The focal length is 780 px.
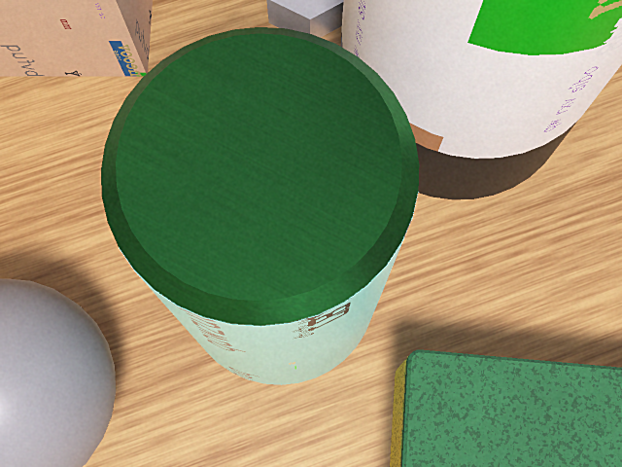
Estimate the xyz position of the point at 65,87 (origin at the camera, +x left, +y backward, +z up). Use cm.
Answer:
(9.4, -29.7, 5.6)

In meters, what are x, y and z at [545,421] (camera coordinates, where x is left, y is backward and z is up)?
(-0.067, -0.223, -0.054)

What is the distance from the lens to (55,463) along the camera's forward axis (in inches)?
8.39

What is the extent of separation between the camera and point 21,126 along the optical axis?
0.960ft

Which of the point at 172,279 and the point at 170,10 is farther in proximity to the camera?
the point at 170,10

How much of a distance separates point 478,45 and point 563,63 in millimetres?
22

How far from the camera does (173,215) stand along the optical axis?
0.154 meters

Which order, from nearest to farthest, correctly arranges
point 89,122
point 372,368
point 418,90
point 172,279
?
point 172,279 → point 418,90 → point 372,368 → point 89,122

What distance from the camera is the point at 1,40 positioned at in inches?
10.73

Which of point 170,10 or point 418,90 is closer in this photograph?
point 418,90

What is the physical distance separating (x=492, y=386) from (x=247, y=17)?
171 millimetres

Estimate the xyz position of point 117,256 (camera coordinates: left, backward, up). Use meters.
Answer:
(0.069, -0.278, -0.008)

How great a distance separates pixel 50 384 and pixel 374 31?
0.423 ft

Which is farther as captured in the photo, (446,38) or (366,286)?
(446,38)

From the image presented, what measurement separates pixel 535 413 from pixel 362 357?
65mm

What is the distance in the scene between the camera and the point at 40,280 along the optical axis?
27.6cm

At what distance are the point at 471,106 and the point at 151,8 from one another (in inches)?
5.90

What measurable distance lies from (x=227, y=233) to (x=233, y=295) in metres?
0.013

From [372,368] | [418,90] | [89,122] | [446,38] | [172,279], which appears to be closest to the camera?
[172,279]

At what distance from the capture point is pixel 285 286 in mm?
150

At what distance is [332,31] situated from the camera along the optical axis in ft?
0.999

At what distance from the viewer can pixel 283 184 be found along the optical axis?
15.6 cm

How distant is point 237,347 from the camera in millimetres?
185
